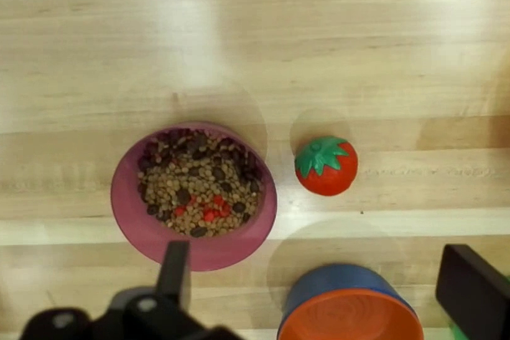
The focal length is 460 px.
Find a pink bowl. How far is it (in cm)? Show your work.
Position in the image: (216, 251)
Opposite edges: (140, 251), (248, 144)
Apparent size = √((248 - 140)² + (251 - 144)²) = 152 px
Physical size ≈ 11.5 cm
Distance = focal length · physical size / apparent size = 460 · 11.5 / 152 = 34.8 cm
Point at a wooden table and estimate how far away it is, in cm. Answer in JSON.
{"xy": [21, 98], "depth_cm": 34.2}
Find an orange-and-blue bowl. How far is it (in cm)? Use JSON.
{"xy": [349, 324], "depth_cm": 42.5}
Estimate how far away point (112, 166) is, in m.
0.365
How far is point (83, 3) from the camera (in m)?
0.310
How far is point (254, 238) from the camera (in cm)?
35.2
